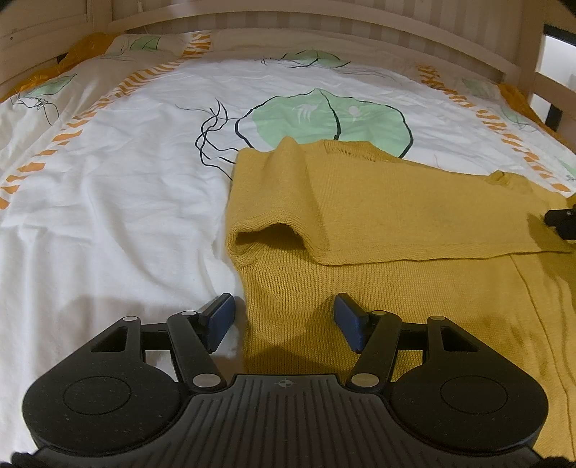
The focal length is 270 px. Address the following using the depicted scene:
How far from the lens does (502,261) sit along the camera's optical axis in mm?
147

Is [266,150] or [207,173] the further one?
[266,150]

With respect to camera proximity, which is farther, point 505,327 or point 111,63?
point 111,63

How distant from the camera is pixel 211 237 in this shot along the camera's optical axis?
160mm

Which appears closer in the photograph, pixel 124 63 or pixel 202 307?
pixel 202 307

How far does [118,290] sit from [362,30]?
1086 millimetres

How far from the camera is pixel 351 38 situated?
0.742 m

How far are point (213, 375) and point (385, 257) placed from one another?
0.385 feet

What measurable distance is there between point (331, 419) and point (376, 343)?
0.116 ft

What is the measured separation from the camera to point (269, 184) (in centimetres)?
17.4

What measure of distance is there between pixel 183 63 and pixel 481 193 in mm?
754

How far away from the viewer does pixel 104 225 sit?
15.9 cm

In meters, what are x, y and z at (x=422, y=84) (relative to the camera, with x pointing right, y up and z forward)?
(0.376, 0.427, 0.571)

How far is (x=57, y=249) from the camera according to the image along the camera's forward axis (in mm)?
138

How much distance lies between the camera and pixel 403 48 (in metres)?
0.739

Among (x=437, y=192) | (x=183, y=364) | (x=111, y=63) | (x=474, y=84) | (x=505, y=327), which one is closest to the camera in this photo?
(x=183, y=364)

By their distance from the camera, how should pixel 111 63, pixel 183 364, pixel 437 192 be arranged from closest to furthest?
1. pixel 183 364
2. pixel 437 192
3. pixel 111 63

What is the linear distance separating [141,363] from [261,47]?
93.5 centimetres

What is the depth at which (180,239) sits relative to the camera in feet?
0.514

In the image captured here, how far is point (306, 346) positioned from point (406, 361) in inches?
1.81

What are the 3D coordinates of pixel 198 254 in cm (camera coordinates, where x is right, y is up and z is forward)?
(-5.0, -0.7, 15.0)

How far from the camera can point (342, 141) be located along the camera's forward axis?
0.268 m

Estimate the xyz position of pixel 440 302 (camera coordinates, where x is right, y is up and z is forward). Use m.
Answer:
(0.085, -0.033, 0.127)
